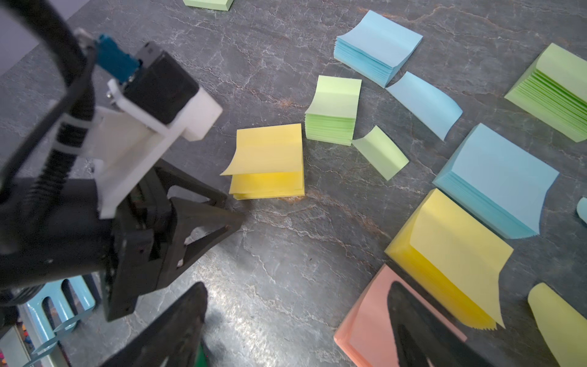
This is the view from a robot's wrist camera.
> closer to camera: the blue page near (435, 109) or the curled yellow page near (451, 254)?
The curled yellow page.
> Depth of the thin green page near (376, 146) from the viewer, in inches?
Approximately 9.0 in.
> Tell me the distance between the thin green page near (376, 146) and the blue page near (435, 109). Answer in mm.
Approximately 76 mm.
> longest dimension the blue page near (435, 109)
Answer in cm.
Approximately 7.5 cm.
